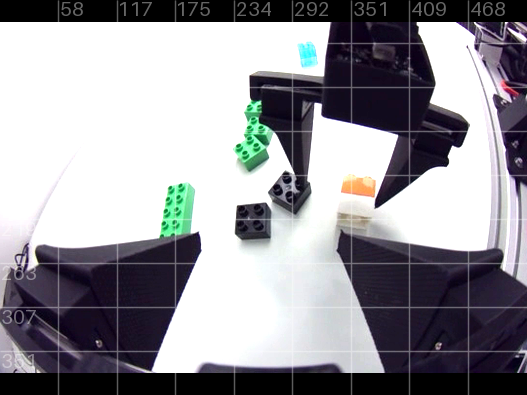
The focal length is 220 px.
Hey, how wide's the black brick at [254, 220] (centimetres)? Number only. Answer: 3.4
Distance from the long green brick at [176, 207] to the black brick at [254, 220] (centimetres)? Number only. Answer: 9.7
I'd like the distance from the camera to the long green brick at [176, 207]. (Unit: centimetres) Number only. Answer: 23.8
